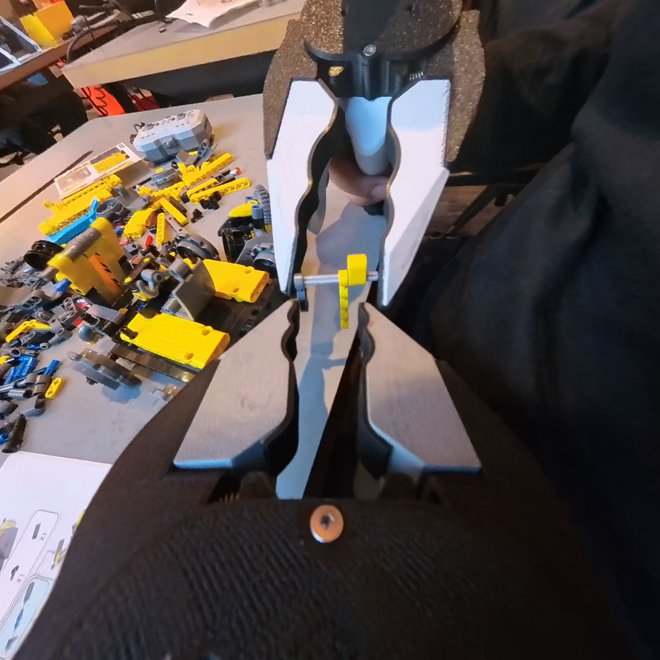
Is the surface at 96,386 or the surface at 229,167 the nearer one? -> surface at 96,386
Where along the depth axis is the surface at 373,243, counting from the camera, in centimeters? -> 22.9
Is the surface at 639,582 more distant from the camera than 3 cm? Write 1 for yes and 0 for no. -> 1
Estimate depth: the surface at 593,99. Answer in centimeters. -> 13.4
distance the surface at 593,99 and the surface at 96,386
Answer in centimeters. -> 34.7
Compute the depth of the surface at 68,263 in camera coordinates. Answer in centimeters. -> 15.9
